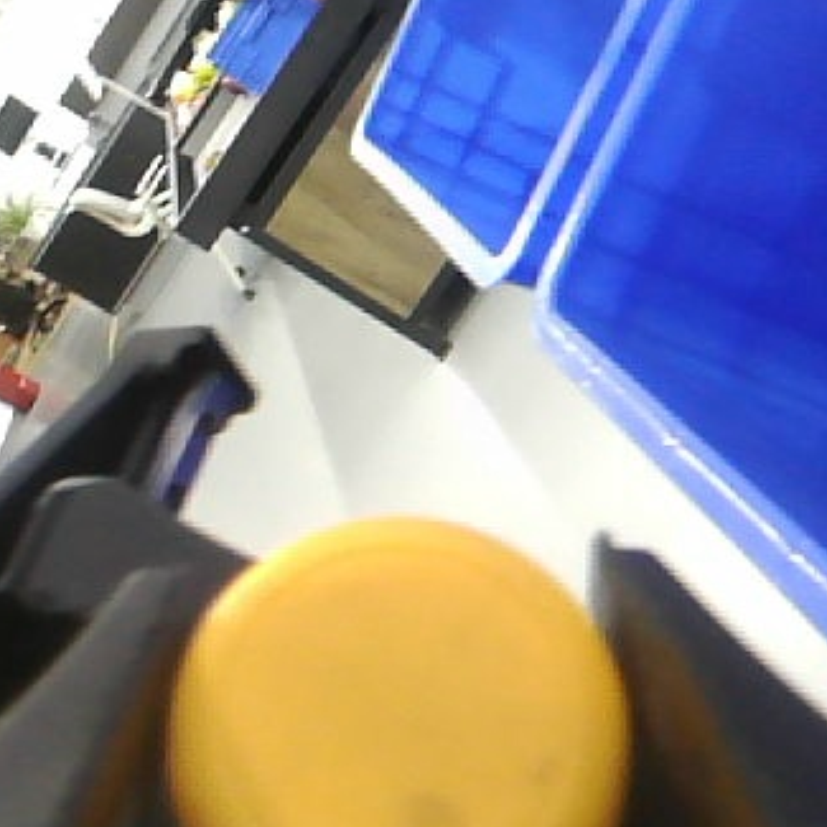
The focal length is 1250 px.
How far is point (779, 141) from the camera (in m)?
0.48
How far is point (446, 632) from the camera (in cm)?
10.4
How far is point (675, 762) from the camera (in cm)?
8.9
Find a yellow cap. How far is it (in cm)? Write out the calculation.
Pixel: (400, 726)
Edges: (169, 732), (629, 732)
Size in the image = 629 − 169 = 460 px
Actual size ≈ 3.7 cm
Depth = focal length × actual size ÷ size in the image = 1250 × 3.7 ÷ 460 = 10.1 cm
